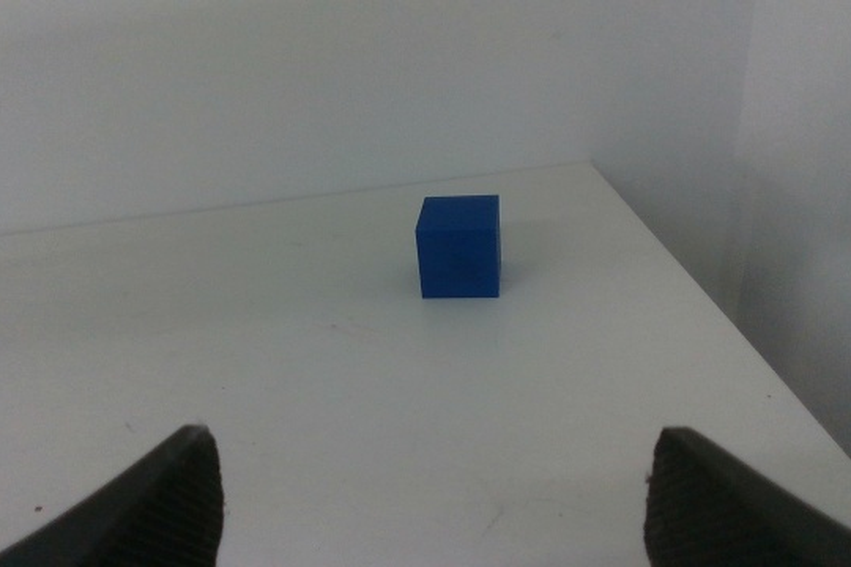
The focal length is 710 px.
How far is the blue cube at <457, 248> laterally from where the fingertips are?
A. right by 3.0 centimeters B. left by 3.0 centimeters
A
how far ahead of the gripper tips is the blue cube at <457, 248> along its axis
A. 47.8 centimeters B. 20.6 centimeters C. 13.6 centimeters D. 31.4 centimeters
D
